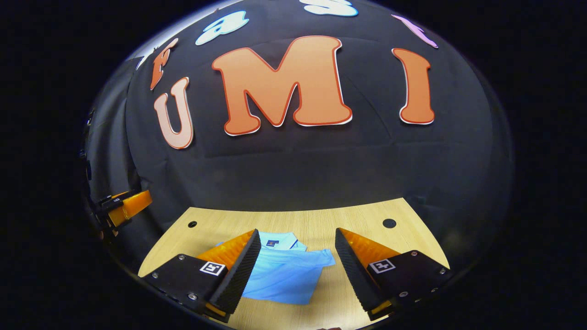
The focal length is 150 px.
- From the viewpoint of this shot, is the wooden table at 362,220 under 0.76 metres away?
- Yes
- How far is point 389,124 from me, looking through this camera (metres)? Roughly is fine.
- 0.34 metres
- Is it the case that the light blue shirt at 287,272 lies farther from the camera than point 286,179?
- No
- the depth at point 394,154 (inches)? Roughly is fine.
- 16 inches
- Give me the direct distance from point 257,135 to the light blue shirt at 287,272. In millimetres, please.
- 449 millimetres
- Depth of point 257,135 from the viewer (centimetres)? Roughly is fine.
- 40 centimetres
